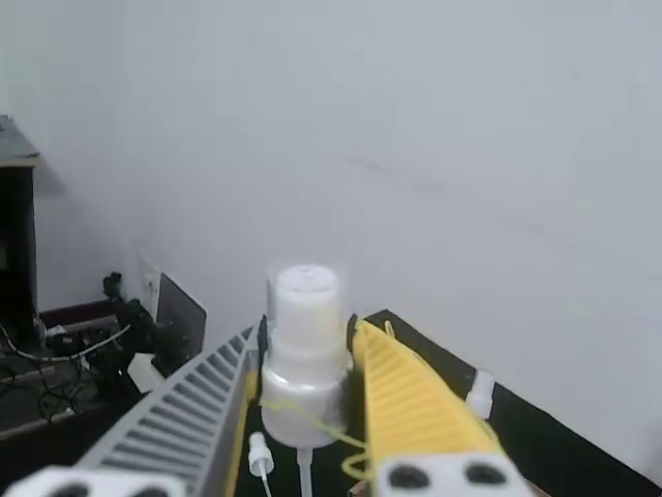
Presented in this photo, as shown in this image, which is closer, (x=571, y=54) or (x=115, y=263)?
(x=571, y=54)

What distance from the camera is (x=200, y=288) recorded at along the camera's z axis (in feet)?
4.429

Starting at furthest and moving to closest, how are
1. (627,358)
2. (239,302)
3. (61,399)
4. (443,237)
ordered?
(61,399)
(239,302)
(443,237)
(627,358)

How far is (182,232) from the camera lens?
1374mm

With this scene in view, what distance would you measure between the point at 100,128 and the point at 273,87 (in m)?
0.847

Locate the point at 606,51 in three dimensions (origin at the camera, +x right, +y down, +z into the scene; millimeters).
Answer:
(348, -230, 567)

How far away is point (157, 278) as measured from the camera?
153.8 cm

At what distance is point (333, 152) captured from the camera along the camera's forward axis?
0.901 meters

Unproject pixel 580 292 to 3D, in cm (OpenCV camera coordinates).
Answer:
(34.5, 6.6, 62.0)

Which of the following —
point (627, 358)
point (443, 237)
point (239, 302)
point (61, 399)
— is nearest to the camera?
point (627, 358)

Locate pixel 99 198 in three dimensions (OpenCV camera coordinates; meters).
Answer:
(-0.774, -0.155, 1.670)

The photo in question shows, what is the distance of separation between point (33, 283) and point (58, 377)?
0.368 metres

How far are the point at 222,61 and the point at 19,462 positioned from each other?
0.935 m

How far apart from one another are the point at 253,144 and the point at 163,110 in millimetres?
428

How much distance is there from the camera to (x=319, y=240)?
3.165 feet

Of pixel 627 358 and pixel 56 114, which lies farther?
pixel 56 114

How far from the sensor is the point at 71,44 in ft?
4.844

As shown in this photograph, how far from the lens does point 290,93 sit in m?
0.966

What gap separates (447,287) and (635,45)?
15.94 inches

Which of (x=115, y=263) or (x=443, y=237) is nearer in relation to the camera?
(x=443, y=237)

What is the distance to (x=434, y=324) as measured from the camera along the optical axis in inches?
30.89

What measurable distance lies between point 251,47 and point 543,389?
869mm

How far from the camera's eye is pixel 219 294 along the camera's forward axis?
127.7cm
